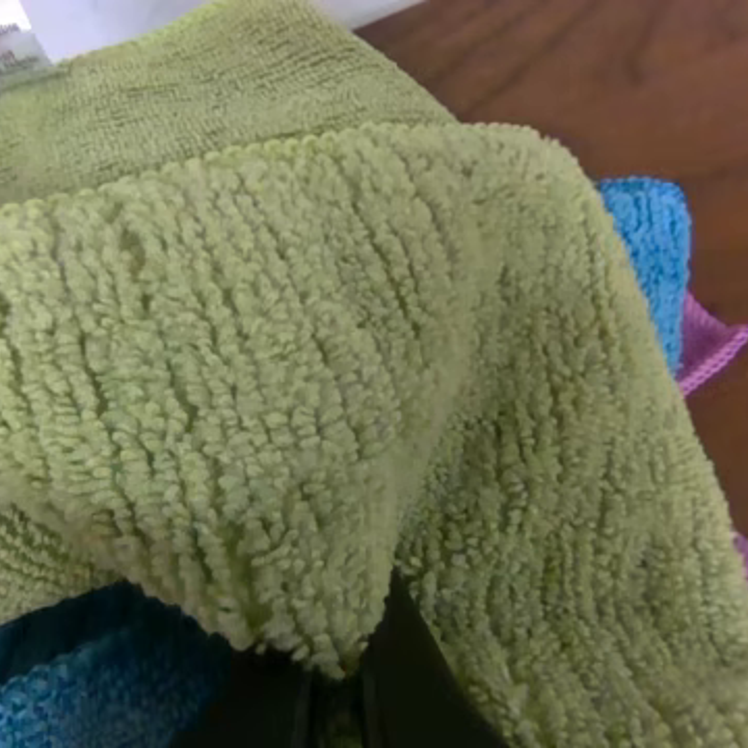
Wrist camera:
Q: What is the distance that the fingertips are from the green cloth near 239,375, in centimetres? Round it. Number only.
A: 4
